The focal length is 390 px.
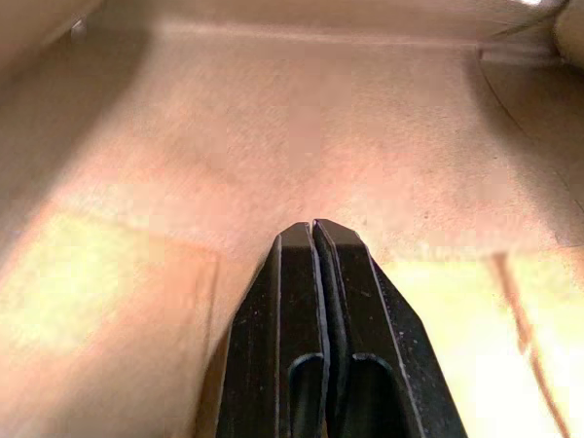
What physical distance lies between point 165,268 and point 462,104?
0.368ft

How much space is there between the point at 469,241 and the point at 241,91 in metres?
0.083

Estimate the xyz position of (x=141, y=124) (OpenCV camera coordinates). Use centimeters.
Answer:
(-4.5, -2.9, 11.6)

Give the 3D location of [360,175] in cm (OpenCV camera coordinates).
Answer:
(2.1, -1.3, 11.7)

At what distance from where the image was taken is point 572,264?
107mm

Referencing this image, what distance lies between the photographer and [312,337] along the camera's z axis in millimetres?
62

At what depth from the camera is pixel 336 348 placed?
0.208 feet

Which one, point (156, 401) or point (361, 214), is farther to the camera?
point (361, 214)

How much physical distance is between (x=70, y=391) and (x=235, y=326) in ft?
0.128

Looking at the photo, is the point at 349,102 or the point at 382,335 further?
the point at 349,102

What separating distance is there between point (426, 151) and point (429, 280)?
45 mm

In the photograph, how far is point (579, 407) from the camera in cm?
8.5

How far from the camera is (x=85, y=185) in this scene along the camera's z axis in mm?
102

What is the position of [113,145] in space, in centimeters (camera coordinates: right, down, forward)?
(-5.2, -2.1, 11.1)

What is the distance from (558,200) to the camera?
0.391 feet

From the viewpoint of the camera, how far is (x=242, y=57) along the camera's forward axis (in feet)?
0.431

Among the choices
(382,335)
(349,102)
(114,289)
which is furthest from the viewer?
(349,102)

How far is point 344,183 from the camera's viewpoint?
0.115 meters

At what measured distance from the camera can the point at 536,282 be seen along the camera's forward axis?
0.337ft

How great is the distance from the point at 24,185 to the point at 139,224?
1.32 inches

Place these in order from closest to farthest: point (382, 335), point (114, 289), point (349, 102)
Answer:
point (382, 335) < point (114, 289) < point (349, 102)

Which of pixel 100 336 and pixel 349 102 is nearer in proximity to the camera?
pixel 100 336

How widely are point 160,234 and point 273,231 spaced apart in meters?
0.029
